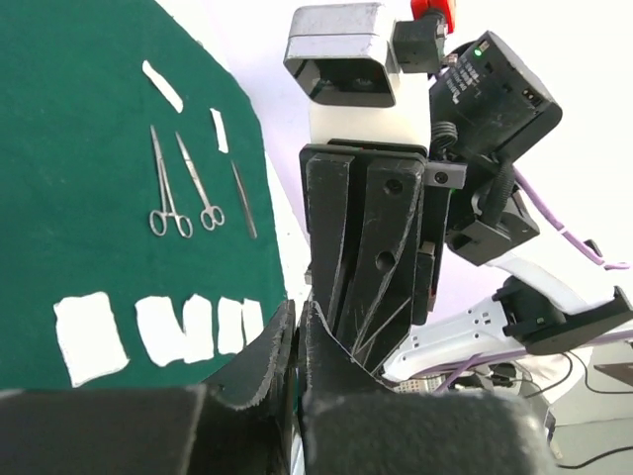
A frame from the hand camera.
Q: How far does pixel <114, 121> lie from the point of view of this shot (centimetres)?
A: 40.6
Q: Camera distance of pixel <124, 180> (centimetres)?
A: 39.6
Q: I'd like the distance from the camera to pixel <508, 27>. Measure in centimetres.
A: 63.0
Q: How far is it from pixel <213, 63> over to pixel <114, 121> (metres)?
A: 0.305
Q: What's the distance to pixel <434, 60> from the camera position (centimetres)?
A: 15.2
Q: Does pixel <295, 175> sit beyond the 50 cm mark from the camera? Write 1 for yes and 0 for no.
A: 1
